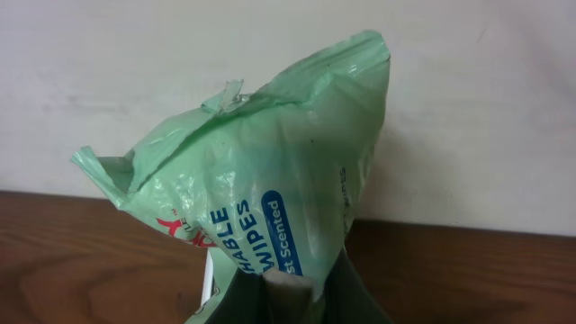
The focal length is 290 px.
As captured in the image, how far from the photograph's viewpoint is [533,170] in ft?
0.722

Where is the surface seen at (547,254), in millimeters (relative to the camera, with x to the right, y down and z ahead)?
(242, 86, 267)

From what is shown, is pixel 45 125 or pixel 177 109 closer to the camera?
pixel 177 109

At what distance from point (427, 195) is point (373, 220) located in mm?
64

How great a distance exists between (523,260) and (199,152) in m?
0.322

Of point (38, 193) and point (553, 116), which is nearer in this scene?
point (553, 116)

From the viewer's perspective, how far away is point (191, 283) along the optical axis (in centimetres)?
28.2

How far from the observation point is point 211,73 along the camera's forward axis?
0.199 metres

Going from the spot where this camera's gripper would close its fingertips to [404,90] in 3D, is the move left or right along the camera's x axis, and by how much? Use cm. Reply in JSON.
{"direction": "right", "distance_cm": 7.6}

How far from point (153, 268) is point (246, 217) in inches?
10.90

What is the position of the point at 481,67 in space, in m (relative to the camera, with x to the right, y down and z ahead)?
(0.112, -0.054, 0.166)

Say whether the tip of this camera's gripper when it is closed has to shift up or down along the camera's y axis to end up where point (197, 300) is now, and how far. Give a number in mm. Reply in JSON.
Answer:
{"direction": "down", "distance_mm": 95}

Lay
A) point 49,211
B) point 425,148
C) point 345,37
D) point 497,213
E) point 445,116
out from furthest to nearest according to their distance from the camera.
1. point 49,211
2. point 497,213
3. point 425,148
4. point 445,116
5. point 345,37

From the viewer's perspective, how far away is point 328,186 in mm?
70

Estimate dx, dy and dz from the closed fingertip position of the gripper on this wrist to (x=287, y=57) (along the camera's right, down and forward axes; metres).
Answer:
(0.002, -0.099, 0.086)

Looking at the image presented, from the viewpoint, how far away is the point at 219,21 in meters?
0.171

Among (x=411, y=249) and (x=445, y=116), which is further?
(x=411, y=249)

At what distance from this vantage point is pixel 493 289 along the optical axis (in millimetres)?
253

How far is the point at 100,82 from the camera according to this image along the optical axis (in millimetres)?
222

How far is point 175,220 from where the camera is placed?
0.074 meters

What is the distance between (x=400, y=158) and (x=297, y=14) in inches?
5.39

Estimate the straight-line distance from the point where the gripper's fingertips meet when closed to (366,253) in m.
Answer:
0.214

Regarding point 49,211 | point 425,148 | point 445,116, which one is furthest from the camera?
point 49,211

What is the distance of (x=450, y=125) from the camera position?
20.1 cm

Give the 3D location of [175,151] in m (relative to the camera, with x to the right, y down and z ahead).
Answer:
(-0.028, -0.002, 0.073)

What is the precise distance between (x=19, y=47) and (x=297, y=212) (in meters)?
0.261

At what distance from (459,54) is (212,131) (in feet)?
0.513
